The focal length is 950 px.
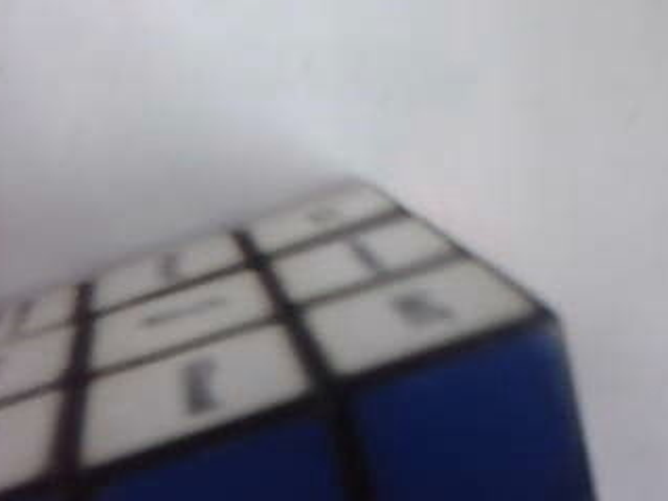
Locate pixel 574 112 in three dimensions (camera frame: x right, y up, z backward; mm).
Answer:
(33, 19, -127)

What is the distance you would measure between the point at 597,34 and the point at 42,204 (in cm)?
7.4

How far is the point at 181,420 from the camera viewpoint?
7.3cm

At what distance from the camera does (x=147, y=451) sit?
0.070 metres

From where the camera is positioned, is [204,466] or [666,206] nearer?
[204,466]

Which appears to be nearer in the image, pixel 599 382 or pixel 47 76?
pixel 47 76

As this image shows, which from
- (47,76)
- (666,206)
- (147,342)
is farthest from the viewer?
(666,206)

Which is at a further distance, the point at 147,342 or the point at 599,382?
the point at 599,382

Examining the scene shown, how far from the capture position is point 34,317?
0.367 feet

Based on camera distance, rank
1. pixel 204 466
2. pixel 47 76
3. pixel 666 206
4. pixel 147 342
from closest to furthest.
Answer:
pixel 204 466 → pixel 147 342 → pixel 47 76 → pixel 666 206

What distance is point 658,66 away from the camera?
0.128 m

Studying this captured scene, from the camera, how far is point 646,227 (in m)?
0.134

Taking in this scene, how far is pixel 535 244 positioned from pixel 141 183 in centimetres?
5.3

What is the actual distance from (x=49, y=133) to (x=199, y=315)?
0.035m

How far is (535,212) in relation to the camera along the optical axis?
0.130 m

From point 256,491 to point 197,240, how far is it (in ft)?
0.183

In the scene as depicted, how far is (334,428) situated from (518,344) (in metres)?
0.015

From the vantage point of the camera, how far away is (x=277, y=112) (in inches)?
4.71

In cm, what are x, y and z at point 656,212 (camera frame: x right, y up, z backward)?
(4.7, 0.5, -13.4)

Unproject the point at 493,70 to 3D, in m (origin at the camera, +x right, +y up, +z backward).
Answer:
(0.021, 0.024, -0.124)

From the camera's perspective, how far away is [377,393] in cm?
7.1

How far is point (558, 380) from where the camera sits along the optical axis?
7.4 centimetres

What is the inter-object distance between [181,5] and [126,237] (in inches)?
1.15
